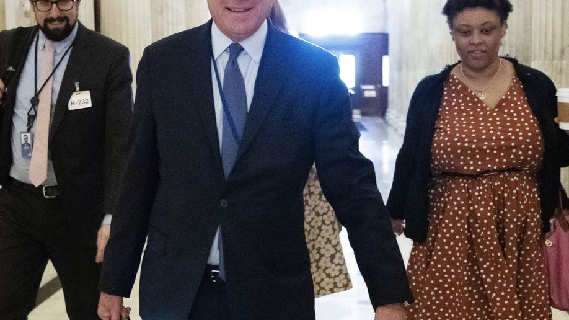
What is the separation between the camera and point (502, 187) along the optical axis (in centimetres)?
346

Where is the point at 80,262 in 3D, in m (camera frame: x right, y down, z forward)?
(-0.80, 0.40, 3.46)

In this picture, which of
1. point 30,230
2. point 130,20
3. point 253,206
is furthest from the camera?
point 130,20

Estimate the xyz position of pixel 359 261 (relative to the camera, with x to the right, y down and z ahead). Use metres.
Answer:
(0.18, 0.25, 2.17)

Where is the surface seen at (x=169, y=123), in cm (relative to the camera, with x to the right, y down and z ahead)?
(-29, -9, 225)

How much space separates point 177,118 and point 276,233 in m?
0.39

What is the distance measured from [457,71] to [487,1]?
0.34m

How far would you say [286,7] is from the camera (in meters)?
34.9

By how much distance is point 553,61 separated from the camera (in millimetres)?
7074

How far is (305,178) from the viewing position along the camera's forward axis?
2276 millimetres

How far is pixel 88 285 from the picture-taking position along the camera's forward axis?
3462mm

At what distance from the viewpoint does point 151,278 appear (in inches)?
88.4

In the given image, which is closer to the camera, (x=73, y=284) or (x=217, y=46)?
(x=217, y=46)

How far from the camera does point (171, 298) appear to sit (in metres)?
2.20

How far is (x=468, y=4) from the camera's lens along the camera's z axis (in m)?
3.51

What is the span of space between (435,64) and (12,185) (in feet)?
46.3

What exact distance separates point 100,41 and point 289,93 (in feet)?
5.11

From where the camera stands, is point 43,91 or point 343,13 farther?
point 343,13

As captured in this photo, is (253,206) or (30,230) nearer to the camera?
(253,206)

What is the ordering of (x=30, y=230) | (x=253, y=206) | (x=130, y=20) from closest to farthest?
1. (x=253, y=206)
2. (x=30, y=230)
3. (x=130, y=20)

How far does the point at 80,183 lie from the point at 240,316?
147 centimetres

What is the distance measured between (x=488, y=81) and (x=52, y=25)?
1.76 meters

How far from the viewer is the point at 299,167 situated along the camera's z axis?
2214mm
